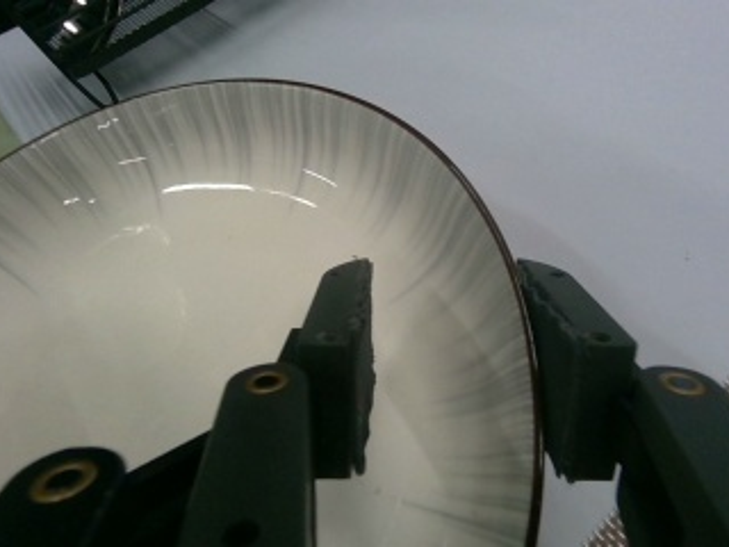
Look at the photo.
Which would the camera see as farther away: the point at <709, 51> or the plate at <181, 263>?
The point at <709, 51>
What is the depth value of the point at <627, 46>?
Around 20.9 centimeters
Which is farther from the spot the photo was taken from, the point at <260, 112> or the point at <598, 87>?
The point at <598, 87>
